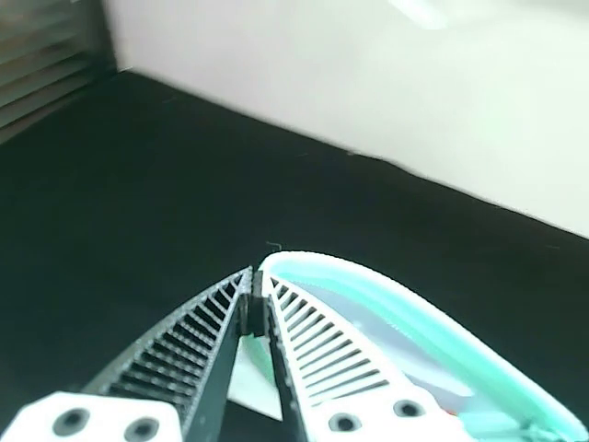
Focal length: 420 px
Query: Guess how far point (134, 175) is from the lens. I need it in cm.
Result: Close to 51.2 centimeters.
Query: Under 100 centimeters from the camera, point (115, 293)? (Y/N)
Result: Y.
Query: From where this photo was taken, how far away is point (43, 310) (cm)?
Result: 39.3 centimeters.
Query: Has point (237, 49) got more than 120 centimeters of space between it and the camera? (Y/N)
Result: N.
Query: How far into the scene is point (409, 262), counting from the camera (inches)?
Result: I'd say 18.3 inches.
